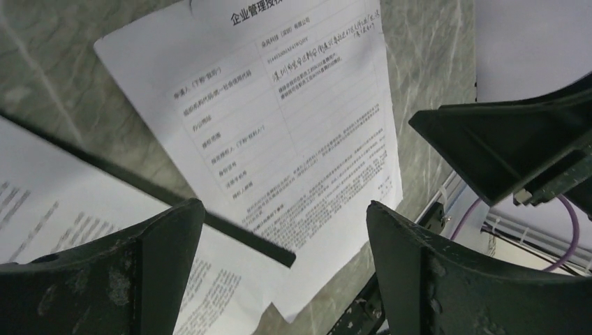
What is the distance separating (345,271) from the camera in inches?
14.33

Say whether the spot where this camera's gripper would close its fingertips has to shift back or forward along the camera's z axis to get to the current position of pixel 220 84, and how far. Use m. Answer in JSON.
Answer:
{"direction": "forward", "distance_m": 0.040}

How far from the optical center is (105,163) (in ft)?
0.531

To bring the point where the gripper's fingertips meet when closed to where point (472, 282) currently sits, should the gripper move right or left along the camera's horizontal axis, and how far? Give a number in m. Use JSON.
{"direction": "right", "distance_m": 0.042}

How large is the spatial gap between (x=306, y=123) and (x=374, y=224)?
13.1cm

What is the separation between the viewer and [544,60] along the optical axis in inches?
15.68

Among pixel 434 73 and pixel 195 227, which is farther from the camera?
pixel 434 73

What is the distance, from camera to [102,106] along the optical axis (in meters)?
0.153

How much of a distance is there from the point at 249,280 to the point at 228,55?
0.592ft

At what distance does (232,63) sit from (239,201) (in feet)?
0.324

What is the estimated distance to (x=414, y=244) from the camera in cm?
9.0

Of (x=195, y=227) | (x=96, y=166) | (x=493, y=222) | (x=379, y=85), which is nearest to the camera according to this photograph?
(x=195, y=227)

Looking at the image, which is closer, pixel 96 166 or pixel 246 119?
pixel 96 166

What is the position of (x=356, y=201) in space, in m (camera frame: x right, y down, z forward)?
(0.066, 0.035, 0.327)

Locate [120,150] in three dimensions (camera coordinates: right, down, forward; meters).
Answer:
(-0.096, -0.011, 0.165)

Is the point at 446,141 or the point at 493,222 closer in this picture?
the point at 446,141

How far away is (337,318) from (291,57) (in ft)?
1.082

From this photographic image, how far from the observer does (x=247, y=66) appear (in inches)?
7.76

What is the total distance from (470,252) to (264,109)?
164 millimetres

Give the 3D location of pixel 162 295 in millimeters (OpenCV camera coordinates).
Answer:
(-47, 44, 105)

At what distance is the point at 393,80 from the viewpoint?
0.302 meters

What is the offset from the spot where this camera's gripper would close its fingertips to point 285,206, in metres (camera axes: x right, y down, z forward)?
(-0.003, 0.015, 0.112)

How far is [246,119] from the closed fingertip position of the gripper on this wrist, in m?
0.084

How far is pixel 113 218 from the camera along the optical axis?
0.563 ft

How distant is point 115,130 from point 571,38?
496 mm

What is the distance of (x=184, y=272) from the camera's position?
4.98 inches

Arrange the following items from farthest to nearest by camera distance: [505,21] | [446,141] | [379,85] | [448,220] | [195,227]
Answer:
[448,220] → [505,21] → [379,85] → [446,141] → [195,227]
